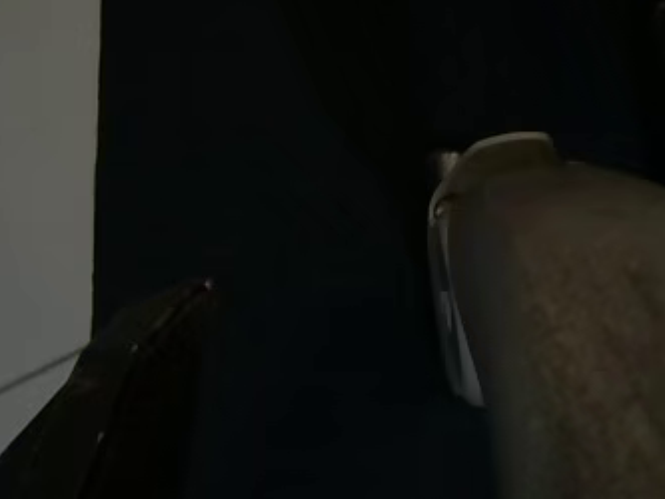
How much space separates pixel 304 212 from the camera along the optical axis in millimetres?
595

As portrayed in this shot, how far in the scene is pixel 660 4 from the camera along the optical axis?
0.593 metres

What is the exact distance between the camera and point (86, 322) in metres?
0.620

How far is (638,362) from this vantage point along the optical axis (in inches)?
5.16

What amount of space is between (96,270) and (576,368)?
516 millimetres

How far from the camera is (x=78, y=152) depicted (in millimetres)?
608

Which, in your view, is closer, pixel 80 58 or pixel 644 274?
pixel 644 274

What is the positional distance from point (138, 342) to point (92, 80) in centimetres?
55.3

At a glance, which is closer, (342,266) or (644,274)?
(644,274)

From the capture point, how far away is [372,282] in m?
0.598

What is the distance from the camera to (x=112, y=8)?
0.589 meters

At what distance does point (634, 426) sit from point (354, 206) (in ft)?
1.571

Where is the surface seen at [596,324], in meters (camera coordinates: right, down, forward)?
(0.048, 0.014, 0.143)

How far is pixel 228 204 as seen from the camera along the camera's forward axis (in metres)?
0.594

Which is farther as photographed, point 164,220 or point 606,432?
point 164,220

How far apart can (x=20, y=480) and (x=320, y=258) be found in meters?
0.524

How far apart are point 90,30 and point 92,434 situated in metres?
0.574

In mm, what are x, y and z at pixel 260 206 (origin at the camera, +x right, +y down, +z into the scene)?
(-51, -32, 595)

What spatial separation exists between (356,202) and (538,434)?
0.466 meters

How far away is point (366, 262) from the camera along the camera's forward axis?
598 millimetres

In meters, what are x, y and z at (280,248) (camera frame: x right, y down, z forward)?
(-0.036, -0.001, 0.597)
